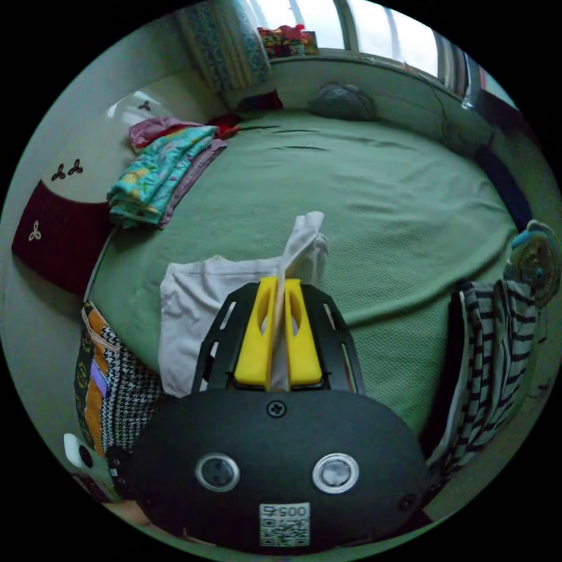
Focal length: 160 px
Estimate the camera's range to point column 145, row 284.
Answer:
0.407 m
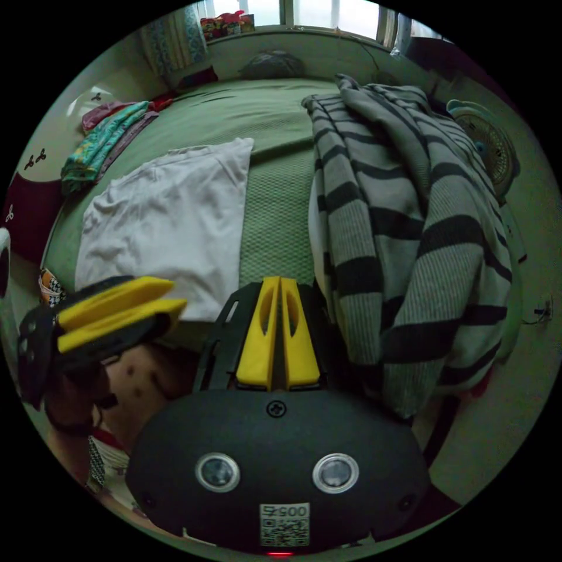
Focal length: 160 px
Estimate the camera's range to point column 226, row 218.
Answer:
0.222 m
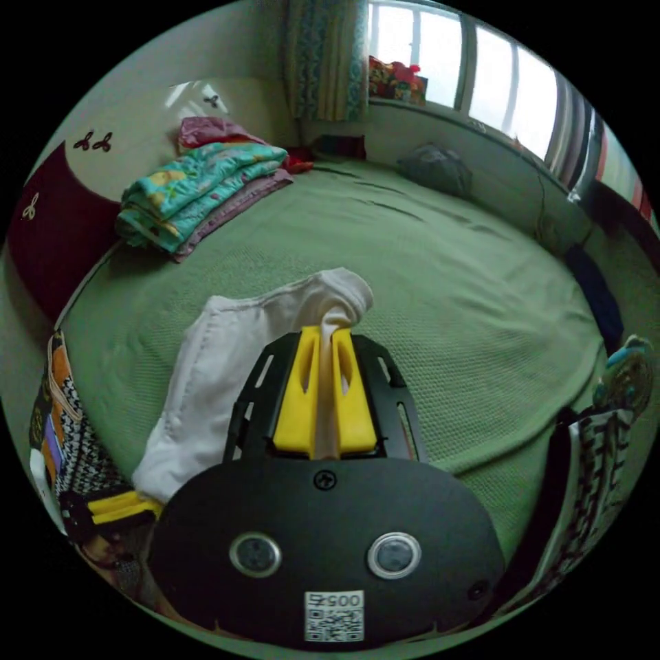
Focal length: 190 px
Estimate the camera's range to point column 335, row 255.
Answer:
0.355 m
